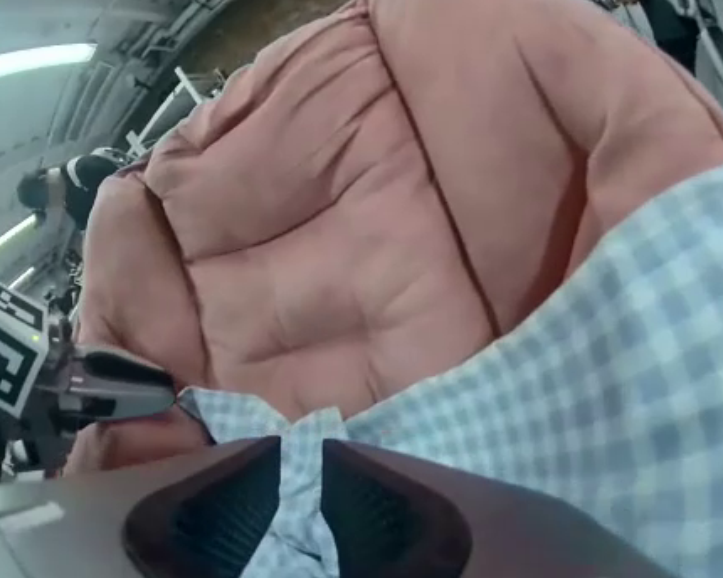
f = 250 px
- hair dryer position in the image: Not in frame
